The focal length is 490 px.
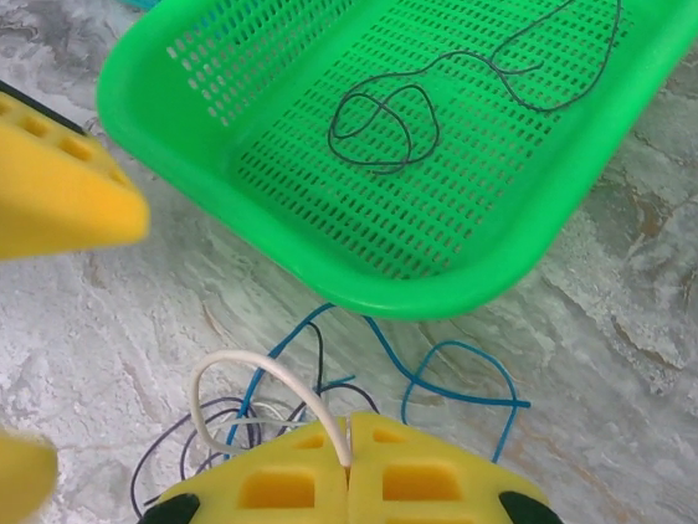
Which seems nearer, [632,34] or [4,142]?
[4,142]

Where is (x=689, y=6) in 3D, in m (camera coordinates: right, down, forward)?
(0.158, -0.118, 0.224)

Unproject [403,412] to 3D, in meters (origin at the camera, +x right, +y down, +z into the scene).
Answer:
(0.029, 0.080, 0.258)

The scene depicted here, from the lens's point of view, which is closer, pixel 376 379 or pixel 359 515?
pixel 359 515

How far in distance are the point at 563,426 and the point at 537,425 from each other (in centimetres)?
1.3

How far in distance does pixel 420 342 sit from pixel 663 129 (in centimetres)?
21.1

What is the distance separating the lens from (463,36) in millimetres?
365

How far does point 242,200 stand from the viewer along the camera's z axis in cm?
21.7

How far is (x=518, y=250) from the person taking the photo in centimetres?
18.5

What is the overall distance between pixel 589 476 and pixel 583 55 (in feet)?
0.907

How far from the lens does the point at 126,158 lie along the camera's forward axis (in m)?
0.372

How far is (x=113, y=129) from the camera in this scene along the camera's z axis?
24.9 cm

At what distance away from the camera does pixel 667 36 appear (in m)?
0.219

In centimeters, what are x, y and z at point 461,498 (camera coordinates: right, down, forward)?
(1.5, 3.1, 6.4)

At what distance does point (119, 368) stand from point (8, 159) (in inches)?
7.44

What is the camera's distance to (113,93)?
262 millimetres

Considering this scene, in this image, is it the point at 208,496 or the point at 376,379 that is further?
the point at 376,379

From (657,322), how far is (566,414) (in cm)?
7.2

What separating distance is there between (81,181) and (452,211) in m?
0.214

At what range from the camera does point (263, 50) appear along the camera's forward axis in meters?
0.342

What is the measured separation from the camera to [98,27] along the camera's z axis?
45.2cm

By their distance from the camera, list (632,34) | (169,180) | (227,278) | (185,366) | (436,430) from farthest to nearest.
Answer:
(632,34) → (227,278) → (185,366) → (436,430) → (169,180)

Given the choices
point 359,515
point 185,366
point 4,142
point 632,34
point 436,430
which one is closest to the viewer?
point 359,515
